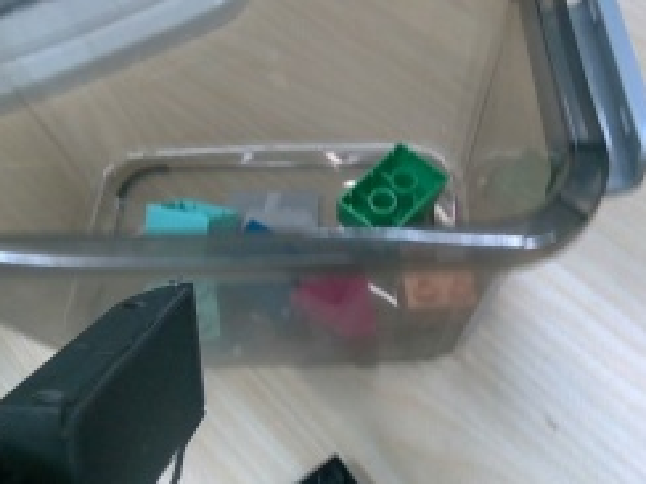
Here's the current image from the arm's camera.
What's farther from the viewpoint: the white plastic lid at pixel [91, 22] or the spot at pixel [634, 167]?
The white plastic lid at pixel [91, 22] is further away.
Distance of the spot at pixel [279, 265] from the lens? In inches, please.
I'd estimate 5.7 in.
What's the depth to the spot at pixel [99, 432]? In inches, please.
The spot at pixel [99, 432] sits about 2.6 in away.
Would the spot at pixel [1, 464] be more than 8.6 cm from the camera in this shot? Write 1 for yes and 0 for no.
0
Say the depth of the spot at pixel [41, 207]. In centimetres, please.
Somewhere near 29.5 cm.
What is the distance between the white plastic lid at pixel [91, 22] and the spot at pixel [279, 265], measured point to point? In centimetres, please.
I'd say 19.1 cm.
